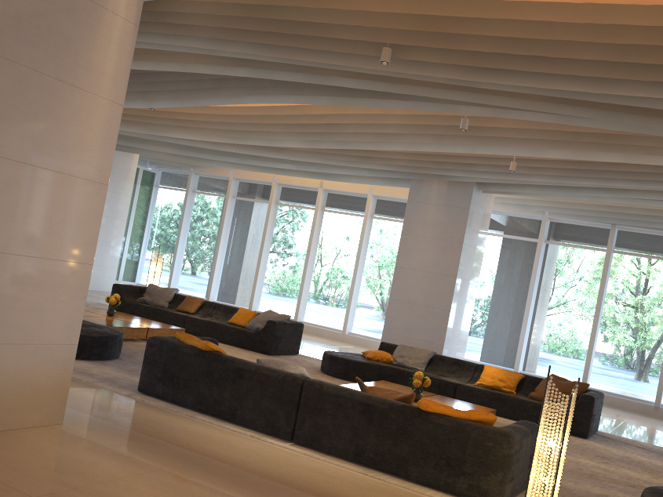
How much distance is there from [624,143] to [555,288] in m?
6.44

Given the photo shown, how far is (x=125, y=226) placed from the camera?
748 inches

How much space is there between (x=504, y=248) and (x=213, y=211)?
26.3 feet

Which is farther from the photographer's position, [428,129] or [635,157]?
[428,129]

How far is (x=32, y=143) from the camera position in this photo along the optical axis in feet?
16.2

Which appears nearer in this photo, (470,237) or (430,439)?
(430,439)

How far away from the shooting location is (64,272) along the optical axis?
17.4 feet

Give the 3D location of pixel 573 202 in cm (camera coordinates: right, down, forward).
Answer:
(477, -91, 1345)

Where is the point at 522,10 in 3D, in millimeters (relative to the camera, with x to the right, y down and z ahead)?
(1545, -1927, 5630)

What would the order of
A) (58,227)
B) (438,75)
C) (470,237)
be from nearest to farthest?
1. (58,227)
2. (438,75)
3. (470,237)

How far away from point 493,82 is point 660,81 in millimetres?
1408

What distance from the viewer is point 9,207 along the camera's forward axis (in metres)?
4.86

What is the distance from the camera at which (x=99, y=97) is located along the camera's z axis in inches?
211

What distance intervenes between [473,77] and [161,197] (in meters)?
14.7

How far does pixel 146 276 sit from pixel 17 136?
50.0ft

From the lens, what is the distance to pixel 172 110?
12.7m

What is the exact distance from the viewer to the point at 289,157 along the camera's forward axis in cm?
1337

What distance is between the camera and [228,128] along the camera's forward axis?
40.7 feet

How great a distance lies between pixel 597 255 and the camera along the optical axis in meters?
13.7

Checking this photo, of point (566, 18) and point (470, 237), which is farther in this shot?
point (470, 237)

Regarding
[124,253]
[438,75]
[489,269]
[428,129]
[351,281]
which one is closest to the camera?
[438,75]

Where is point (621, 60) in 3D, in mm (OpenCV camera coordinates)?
(2361, -1534, 5602)

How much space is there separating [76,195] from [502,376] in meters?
6.64
